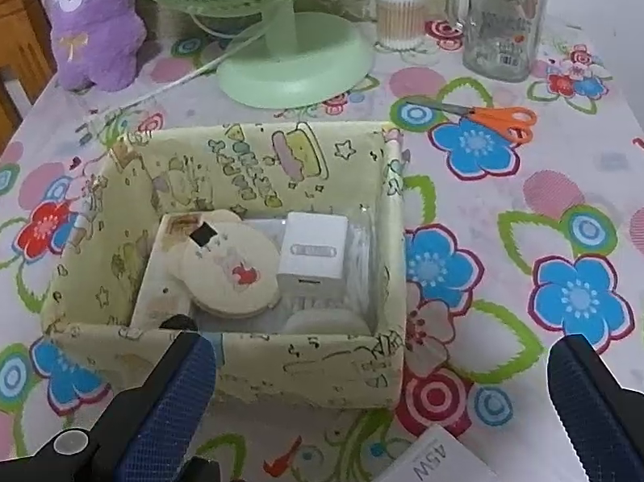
**Quick one: the white charger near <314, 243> wider than 2.1 centimetres?**
yes

**Vertical direction only, in the image: which way is the white charger from the yellow cartoon-print box near <247, 168>, up or down?**
down

